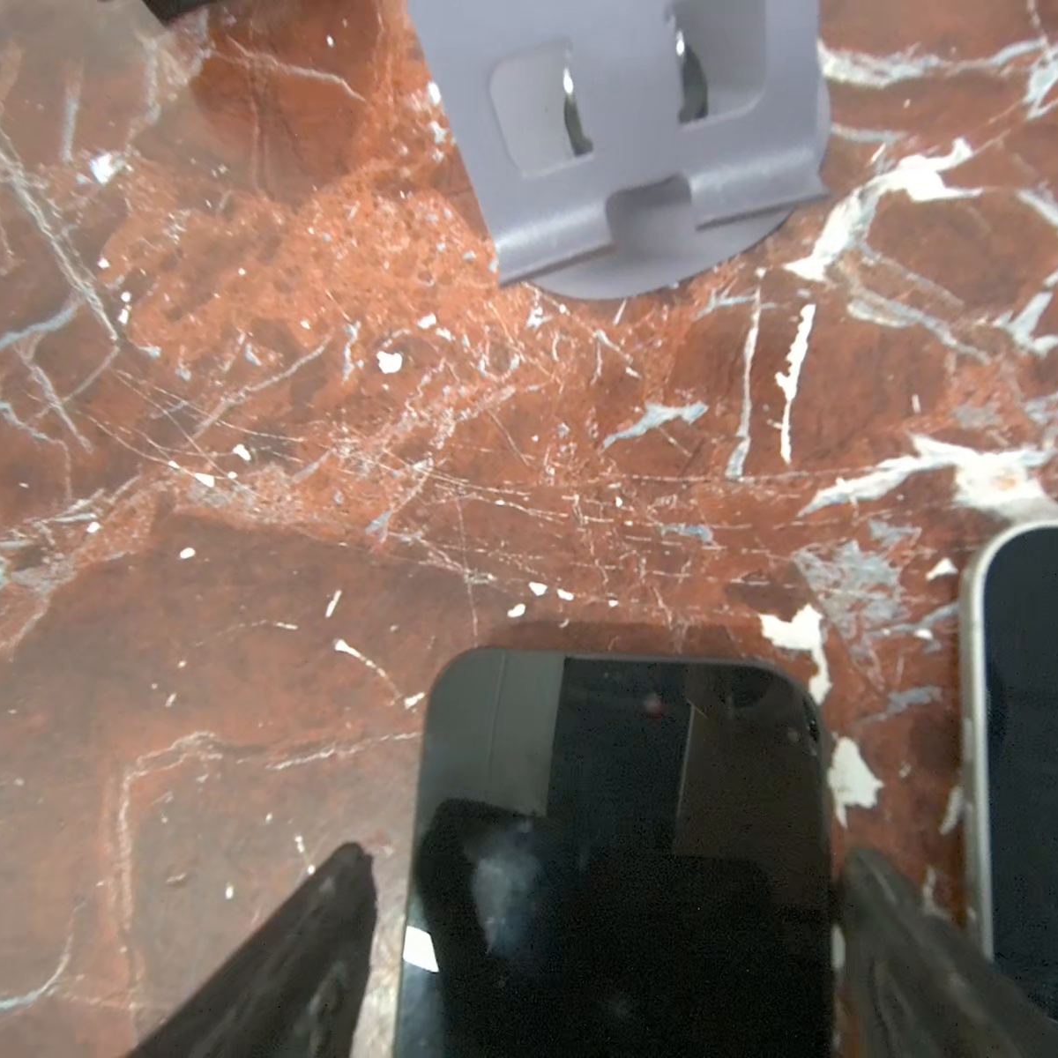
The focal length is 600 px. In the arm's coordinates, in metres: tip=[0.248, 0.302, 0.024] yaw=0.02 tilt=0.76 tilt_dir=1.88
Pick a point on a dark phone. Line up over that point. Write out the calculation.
Dark phone: at (623, 853)
Where the gripper would land: (601, 863)
Gap right in the image ≈ 0.004 m
Gap up in the image ≈ 0.001 m
Image right, in the arm's axes = (cos(yaw), sin(yaw)) = (cos(0.02), sin(0.02)) = (1.000, 0.020)
Image up, in the arm's axes = (-sin(yaw), cos(yaw)) = (-0.020, 1.000)
Move = gap right × image right + gap up × image up = 0.004 × (1.000, 0.020) + 0.001 × (-0.020, 1.000) = (0.004, 0.001) m
Goal = tip + move = (0.248, 0.302) + (0.004, 0.001) = (0.252, 0.303) m
Distance to move = √(0.004² + 0.001²) = 0.004 m
Lined up before the move (within 0.02 m)? 0.004 < 0.02, so yes
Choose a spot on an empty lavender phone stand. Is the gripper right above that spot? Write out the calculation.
Empty lavender phone stand: at (643, 137)
Where the gripper would land: (601, 863)
Gap right in the image ≈ 0.015 m
Gap up in the image ≈ 0.109 m
Image right, in the arm's axes = (cos(yaw), sin(yaw)) = (cos(0.02), sin(0.02)) = (1.000, 0.020)
Image up, in the arm's axes = (-sin(yaw), cos(yaw)) = (-0.020, 1.000)
Move = gap right × image right + gap up × image up = 0.015 × (1.000, 0.020) + 0.109 × (-0.020, 1.000) = (0.013, 0.109) m
Goal = tip + move = (0.248, 0.302) + (0.013, 0.109) = (0.261, 0.411) m
Distance to move = √(0.013² + 0.109²) = 0.110 m
Lined up (within 0.02 m)? 0.110 ≥ 0.02, so no
